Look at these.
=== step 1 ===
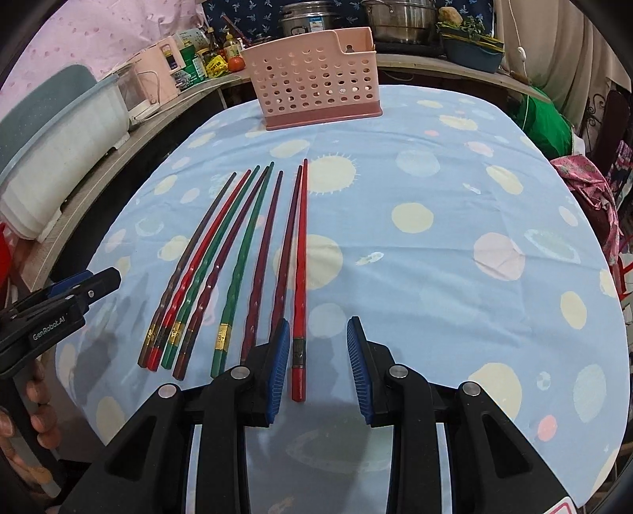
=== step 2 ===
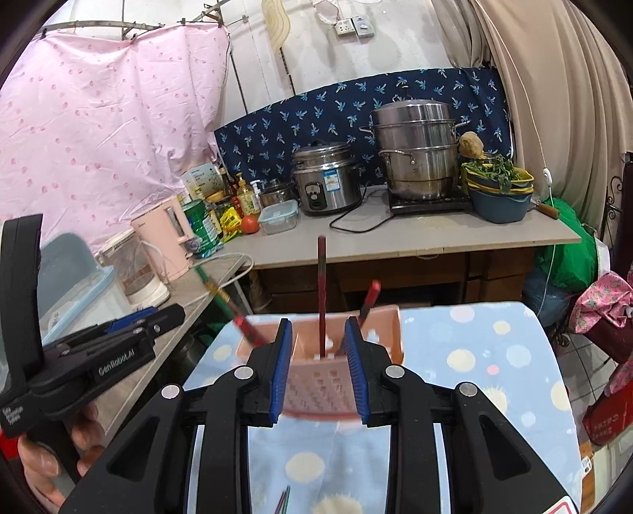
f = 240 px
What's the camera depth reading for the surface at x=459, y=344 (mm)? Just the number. 343
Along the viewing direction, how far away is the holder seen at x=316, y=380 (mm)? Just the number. 247
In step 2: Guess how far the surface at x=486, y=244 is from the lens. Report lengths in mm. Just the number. 517
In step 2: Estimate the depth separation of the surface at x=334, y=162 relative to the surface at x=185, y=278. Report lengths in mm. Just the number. 137
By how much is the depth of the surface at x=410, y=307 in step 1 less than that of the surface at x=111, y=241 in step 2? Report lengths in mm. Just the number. 338
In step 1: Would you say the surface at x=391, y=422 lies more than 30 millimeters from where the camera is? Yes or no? yes
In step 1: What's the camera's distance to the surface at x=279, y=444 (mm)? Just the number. 114
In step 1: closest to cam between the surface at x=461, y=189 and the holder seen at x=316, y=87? surface at x=461, y=189
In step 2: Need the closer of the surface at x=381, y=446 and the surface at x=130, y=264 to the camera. surface at x=381, y=446
